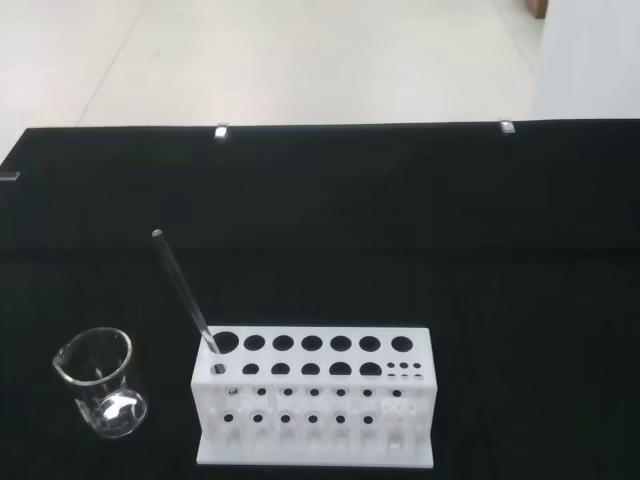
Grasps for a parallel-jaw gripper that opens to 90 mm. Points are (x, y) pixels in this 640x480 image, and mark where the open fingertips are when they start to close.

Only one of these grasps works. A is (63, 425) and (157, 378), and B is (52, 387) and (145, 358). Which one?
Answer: B

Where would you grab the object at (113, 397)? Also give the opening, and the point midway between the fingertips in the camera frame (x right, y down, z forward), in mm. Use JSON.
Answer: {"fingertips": [[53, 394], [146, 355]], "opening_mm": 90, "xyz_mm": [-218, 132, 603]}

